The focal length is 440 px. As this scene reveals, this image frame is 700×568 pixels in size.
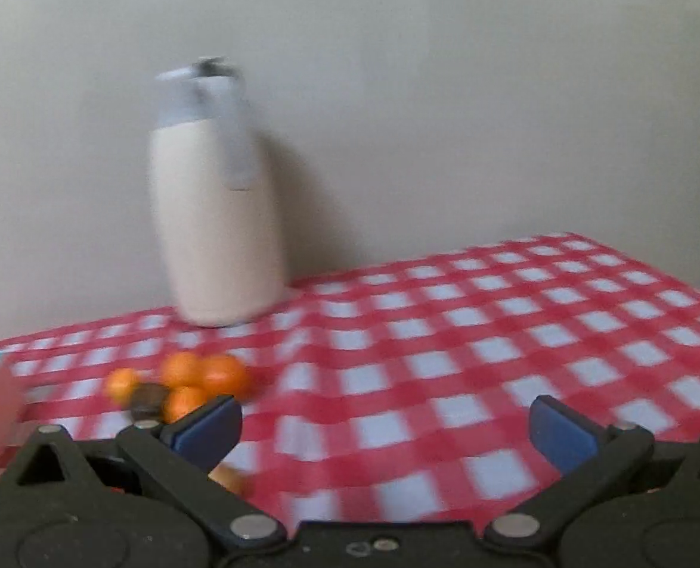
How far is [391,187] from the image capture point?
1.856ft

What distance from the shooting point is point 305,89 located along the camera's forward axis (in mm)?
504

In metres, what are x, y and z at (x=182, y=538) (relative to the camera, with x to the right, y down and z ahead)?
(-0.024, 0.035, 0.052)

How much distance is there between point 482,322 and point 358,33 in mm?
379

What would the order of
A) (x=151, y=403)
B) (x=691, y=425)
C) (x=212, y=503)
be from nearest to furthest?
(x=212, y=503) < (x=691, y=425) < (x=151, y=403)

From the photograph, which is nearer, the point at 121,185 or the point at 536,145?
the point at 121,185

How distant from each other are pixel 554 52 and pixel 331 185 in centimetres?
38.4

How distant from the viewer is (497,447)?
24.4 cm

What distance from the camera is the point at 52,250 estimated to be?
0.508 m

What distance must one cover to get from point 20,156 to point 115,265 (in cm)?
21.1

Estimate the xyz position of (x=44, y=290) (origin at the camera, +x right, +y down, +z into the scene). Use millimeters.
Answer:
(-434, 7, 522)

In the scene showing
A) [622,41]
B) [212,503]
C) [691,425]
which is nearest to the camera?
[212,503]

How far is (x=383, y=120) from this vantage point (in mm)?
534

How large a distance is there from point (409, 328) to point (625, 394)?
19.7 centimetres

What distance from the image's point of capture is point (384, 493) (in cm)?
22.5

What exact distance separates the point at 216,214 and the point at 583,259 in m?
0.421

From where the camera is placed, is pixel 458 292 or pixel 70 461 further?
pixel 458 292

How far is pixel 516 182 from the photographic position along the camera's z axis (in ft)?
1.949

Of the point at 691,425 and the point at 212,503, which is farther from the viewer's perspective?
the point at 691,425

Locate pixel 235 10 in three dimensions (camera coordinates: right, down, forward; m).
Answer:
(-0.145, -0.332, 0.455)

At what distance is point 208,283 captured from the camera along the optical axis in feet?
1.387

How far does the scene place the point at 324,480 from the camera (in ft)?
0.775

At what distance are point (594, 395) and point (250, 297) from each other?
1.071ft
